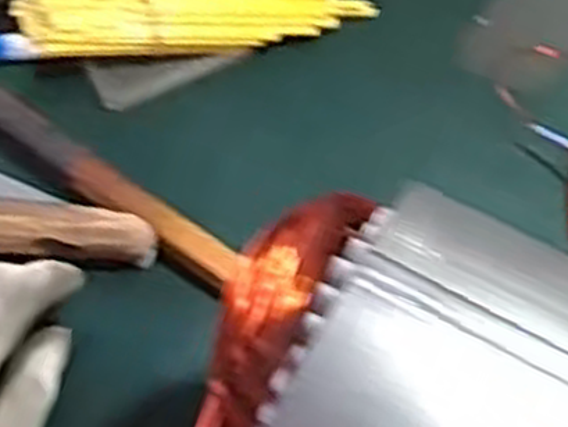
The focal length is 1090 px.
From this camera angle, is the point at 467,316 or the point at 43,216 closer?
the point at 467,316

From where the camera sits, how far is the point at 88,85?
595mm

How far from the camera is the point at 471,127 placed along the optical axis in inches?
24.24

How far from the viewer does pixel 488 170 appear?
1.994 ft

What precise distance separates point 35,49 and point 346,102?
6.93 inches

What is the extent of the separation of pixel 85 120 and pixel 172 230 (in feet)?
0.299

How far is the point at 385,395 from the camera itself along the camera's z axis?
1.089ft

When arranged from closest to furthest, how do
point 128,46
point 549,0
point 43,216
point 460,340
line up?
point 460,340
point 43,216
point 128,46
point 549,0

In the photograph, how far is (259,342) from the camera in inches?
13.50

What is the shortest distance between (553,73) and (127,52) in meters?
0.238

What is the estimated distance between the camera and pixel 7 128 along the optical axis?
563 millimetres

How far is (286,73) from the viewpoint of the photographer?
0.618 m

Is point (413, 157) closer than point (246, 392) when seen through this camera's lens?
No

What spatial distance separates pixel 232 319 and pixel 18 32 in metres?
0.303

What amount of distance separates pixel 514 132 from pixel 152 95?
7.90 inches

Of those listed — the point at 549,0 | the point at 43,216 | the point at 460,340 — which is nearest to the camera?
the point at 460,340

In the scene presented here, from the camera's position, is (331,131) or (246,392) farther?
(331,131)

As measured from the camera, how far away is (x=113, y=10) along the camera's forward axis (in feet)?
1.908

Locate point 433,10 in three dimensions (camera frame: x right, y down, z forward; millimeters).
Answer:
(86, -117, 640)

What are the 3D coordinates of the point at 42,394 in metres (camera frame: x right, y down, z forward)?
(-0.109, 0.081, 0.482)

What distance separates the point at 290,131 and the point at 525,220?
13.5cm

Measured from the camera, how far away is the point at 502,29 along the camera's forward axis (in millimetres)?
638

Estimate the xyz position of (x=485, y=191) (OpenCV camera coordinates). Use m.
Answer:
(0.108, -0.012, 0.604)
